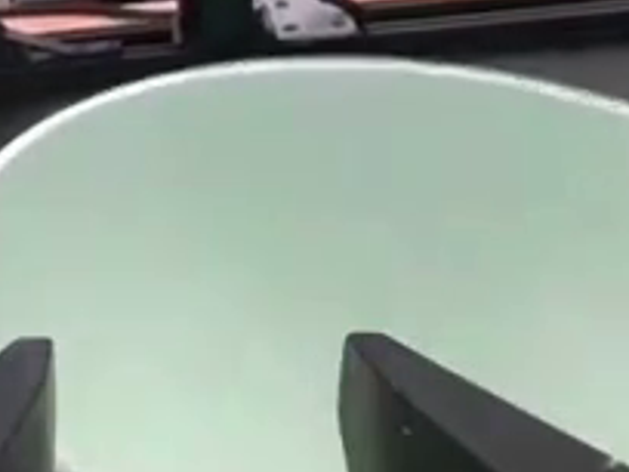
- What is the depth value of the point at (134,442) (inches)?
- ~7.4 in
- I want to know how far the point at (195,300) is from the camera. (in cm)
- ~20.6 cm
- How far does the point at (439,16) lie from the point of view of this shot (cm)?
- ~67.6 cm
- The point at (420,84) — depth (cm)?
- ~22.1 cm
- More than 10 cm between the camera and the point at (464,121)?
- yes
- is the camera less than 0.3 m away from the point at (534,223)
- yes
